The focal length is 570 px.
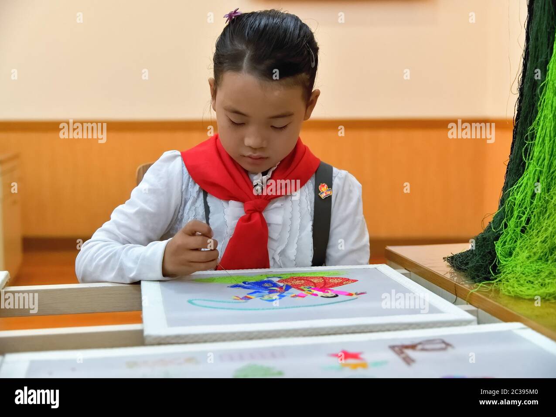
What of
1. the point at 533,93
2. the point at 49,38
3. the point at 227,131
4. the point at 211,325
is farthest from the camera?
the point at 49,38

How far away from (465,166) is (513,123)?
9.74 feet

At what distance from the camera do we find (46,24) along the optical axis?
3.44m

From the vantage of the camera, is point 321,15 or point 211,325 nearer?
point 211,325

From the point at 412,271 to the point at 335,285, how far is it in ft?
0.82

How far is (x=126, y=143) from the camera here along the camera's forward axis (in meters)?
3.57

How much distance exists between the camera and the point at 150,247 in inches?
37.6

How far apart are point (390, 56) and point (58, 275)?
95.0 inches

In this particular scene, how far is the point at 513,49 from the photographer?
3.49 meters

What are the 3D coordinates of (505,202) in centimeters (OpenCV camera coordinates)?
(38, -1, 96)

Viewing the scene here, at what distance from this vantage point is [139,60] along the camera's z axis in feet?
11.5

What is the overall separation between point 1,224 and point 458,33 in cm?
295

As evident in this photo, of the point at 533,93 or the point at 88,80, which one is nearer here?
the point at 533,93

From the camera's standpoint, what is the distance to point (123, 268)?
0.96 metres

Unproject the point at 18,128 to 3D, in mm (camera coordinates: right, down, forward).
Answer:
(-1594, -490, 3482)

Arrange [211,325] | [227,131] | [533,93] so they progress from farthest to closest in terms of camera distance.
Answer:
1. [227,131]
2. [533,93]
3. [211,325]

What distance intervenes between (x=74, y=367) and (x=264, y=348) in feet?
0.66

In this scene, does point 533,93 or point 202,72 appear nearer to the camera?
point 533,93

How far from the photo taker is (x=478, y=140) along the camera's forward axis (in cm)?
381

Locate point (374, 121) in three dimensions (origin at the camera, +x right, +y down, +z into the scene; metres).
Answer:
(0.63, -0.57, 3.69)

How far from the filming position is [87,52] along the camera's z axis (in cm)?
347

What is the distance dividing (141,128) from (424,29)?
6.23ft

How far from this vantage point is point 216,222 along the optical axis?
120 cm
